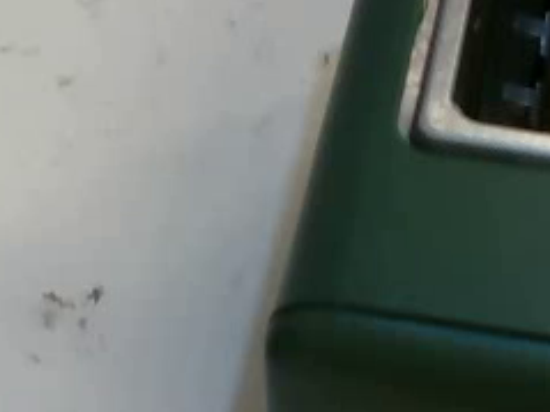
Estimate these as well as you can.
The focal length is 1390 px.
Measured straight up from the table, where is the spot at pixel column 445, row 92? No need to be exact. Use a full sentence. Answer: The spot at pixel column 445, row 92 is 7 inches above the table.
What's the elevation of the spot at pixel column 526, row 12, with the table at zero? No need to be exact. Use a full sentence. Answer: The spot at pixel column 526, row 12 is 3 inches above the table.
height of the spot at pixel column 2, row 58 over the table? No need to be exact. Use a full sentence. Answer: The spot at pixel column 2, row 58 is 0 inches above the table.
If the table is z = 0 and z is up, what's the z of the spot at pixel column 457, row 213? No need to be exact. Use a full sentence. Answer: Relative to the table, the height of the spot at pixel column 457, row 213 is 7 inches.
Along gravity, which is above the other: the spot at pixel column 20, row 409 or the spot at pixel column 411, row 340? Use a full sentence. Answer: Of the spot at pixel column 20, row 409 and the spot at pixel column 411, row 340, the spot at pixel column 411, row 340 is higher.
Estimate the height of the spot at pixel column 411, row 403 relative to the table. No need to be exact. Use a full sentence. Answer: Relative to the table, the height of the spot at pixel column 411, row 403 is 6 inches.
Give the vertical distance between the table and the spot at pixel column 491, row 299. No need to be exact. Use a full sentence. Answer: The spot at pixel column 491, row 299 is 7 inches above the table.
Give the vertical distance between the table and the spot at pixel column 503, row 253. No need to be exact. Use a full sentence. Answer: Measured up from the table, the spot at pixel column 503, row 253 is at 7 inches.
